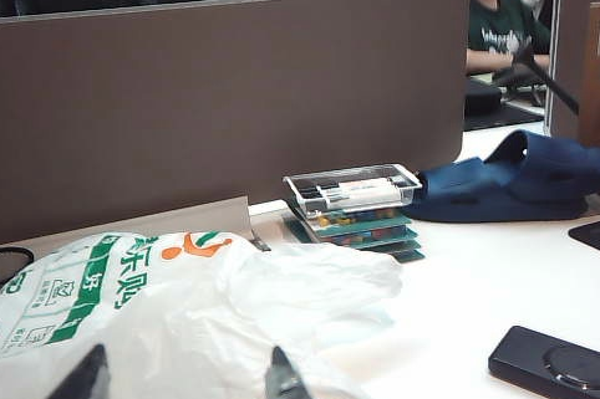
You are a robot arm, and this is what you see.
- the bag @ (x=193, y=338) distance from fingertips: 26.2cm
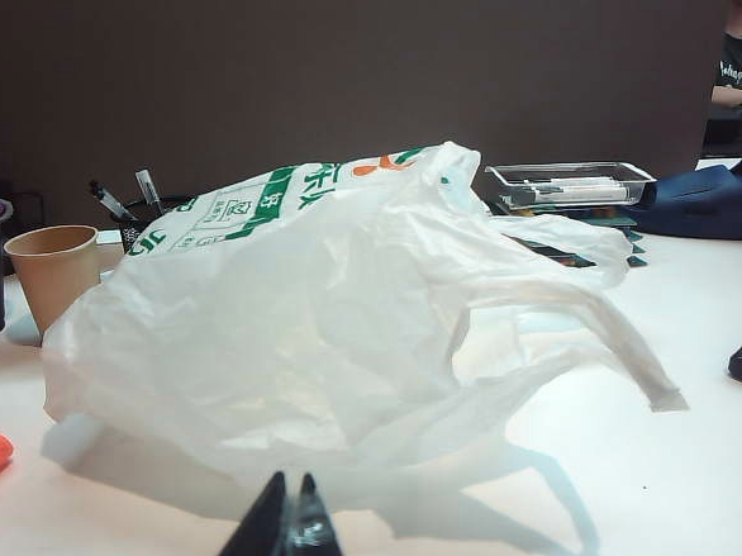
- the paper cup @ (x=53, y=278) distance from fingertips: 44.6cm
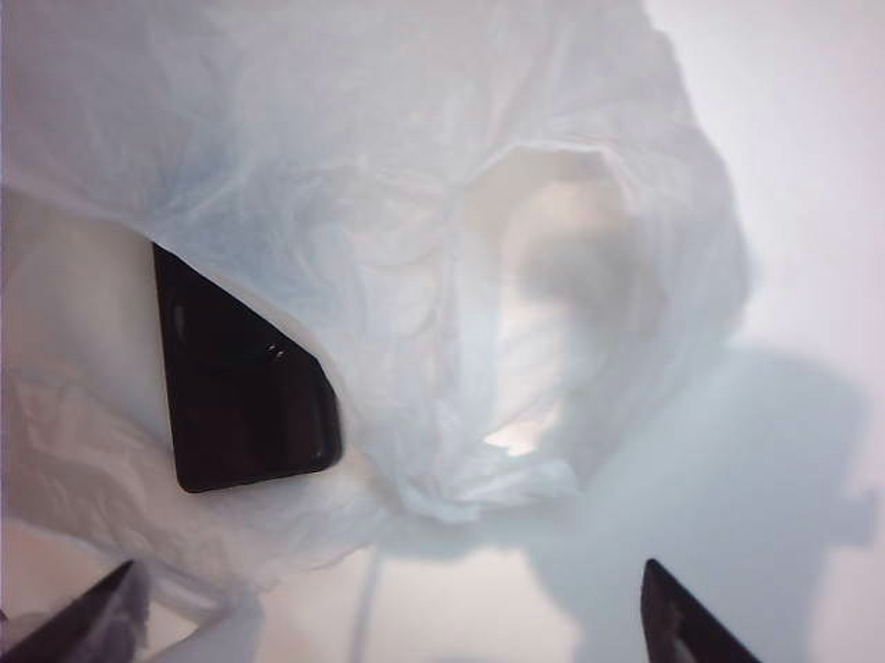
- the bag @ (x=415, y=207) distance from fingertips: 18.9cm
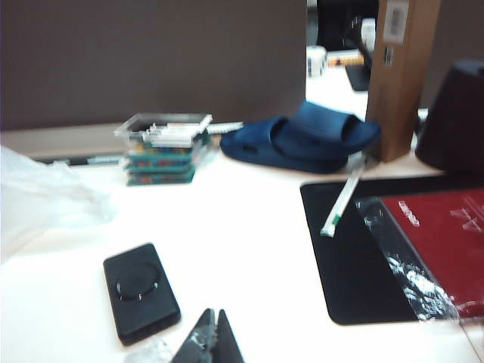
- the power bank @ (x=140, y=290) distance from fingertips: 35.4cm
